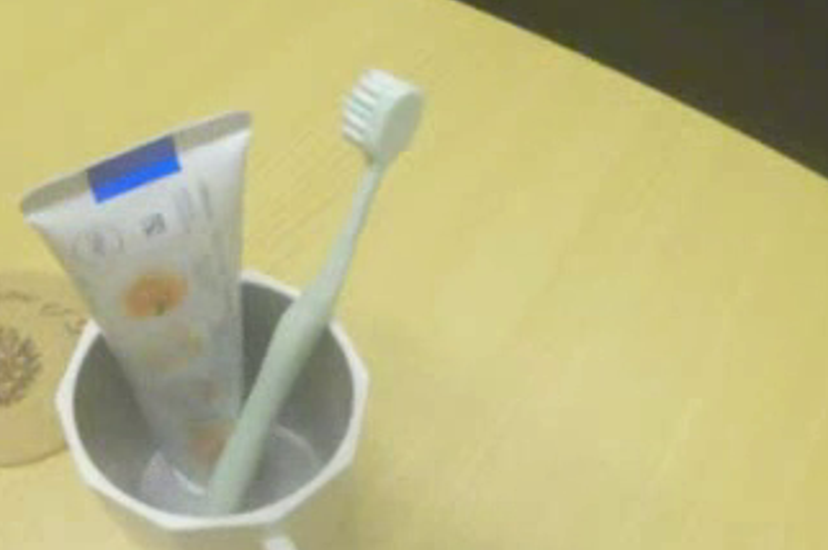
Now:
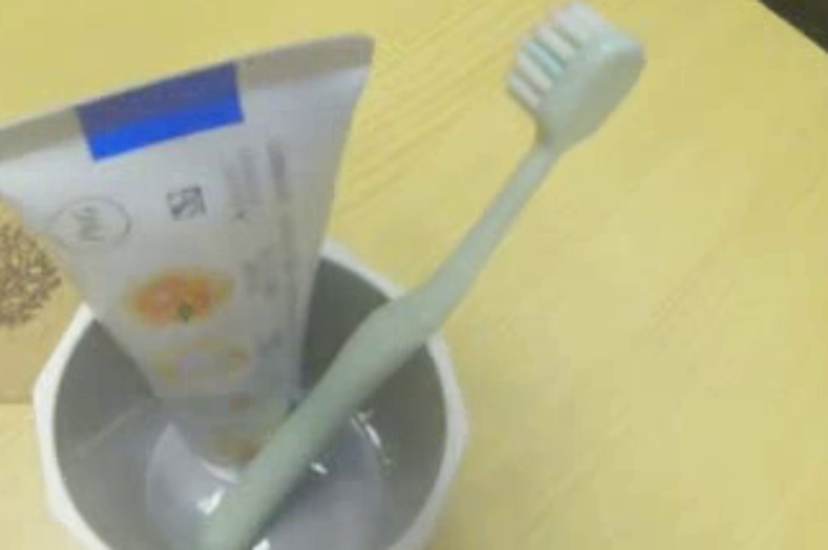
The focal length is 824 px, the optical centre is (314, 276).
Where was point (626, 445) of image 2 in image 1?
[522, 424]
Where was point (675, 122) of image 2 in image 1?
[518, 167]
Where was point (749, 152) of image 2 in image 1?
[587, 180]
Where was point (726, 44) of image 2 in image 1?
[556, 96]
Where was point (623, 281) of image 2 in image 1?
[495, 298]
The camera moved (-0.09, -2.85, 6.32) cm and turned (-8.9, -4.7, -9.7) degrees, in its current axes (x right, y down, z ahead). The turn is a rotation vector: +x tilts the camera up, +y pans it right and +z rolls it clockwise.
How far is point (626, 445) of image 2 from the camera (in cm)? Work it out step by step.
Match in image 1: (522, 424)
Lens distortion: too large to triangulate
Depth by eye: about 24.1 cm
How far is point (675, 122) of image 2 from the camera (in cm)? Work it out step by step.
Match in image 1: (518, 167)
Lens distortion: too large to triangulate
Depth by eye: about 31.1 cm
